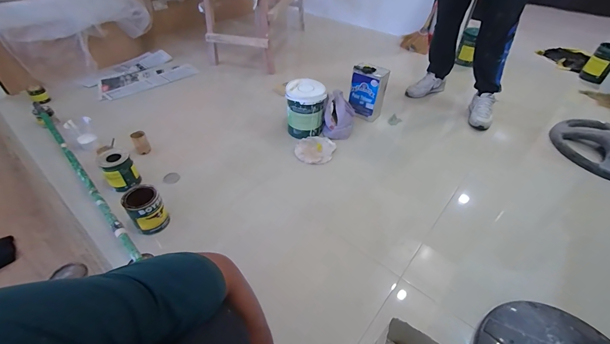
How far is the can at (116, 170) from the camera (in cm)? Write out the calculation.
Endpoints: (107, 150), (128, 189)
Actual size ≈ 16.6 cm
Apparent size = √((128 − 107)² + (189 − 150)²) = 44 px
Focal length ≈ 280 px
Distance from the camera = focal length × actual size ÷ apparent size = 280 × 16.6 ÷ 44 = 105.6 cm
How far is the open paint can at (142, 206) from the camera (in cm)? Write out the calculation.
Endpoints: (131, 187), (160, 231)
Actual size ≈ 17.3 cm
Apparent size = √((160 − 131)² + (231 − 187)²) = 53 px
Distance from the camera = focal length × actual size ÷ apparent size = 280 × 17.3 ÷ 53 = 91.4 cm
